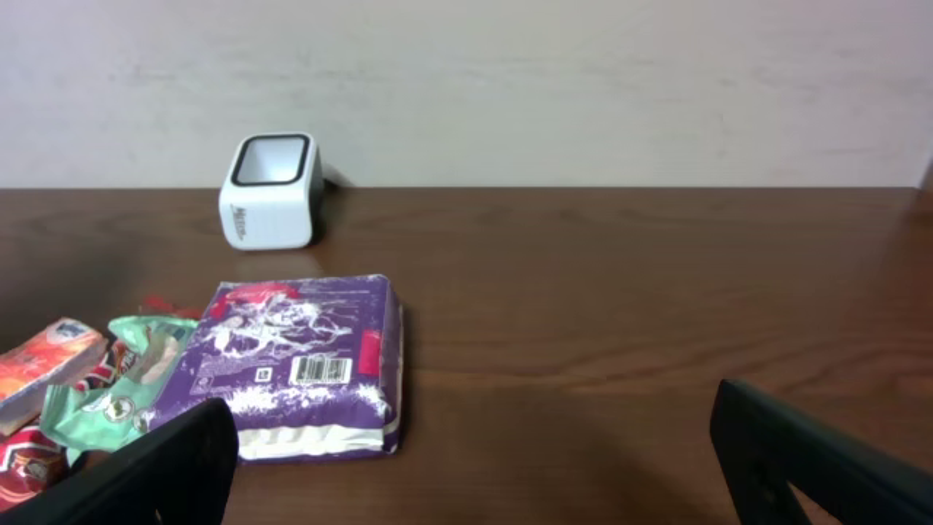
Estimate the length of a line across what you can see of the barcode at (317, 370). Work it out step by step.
Physical size ≈ 3.1 cm
Edges: (292, 370), (350, 370)
Apparent size = 350 - 292 = 58 px
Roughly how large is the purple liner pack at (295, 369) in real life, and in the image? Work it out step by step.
Physical size ≈ 12.5 cm
Edges: (174, 374), (401, 366)
Apparent size = √((401 - 174)² + (374 - 366)²) = 227 px
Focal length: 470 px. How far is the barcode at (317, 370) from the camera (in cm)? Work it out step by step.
Depth = focal length · physical size / apparent size = 470 · 3.1 / 58 = 25.1 cm
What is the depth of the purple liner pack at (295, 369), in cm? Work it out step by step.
Depth = focal length · physical size / apparent size = 470 · 12.5 / 227 = 25.9 cm
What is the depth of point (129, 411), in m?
0.253
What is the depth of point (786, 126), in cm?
55.5
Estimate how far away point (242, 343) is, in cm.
27.1
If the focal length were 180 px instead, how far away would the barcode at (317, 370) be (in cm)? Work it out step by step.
Depth = focal length · physical size / apparent size = 180 · 3.1 / 58 = 9.6 cm
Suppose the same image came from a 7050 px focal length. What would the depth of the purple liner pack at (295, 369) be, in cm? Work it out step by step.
Depth = focal length · physical size / apparent size = 7050 · 12.5 / 227 = 388.2 cm
